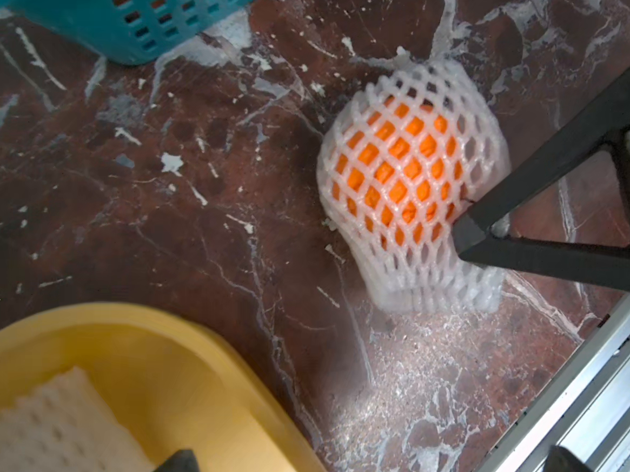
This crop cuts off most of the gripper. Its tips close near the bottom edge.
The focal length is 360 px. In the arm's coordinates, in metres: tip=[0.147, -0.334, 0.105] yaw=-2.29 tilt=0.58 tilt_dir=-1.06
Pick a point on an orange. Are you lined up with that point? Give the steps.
Orange: at (398, 169)
Going straight down, the gripper lands at: (330, 380)
Error right in the image ≈ 0.021 m
Error up in the image ≈ 0.088 m
Image right, in the arm's axes = (cos(yaw), sin(yaw)) = (cos(-2.29), sin(-2.29)) = (-0.659, -0.752)
Image up, in the arm's axes = (-sin(yaw), cos(yaw)) = (0.752, -0.659)
Move = error right × image right + error up × image up = 0.021 × (-0.659, -0.752) + 0.088 × (0.752, -0.659) = (0.052, -0.074) m
New position = tip + move = (0.147, -0.334) + (0.052, -0.074) = (0.199, -0.408) m
Length of the move = √(0.052² + (-0.074)²) = 0.090 m
Lined up (within 0.02 m)? 0.090 ≥ 0.02, so no
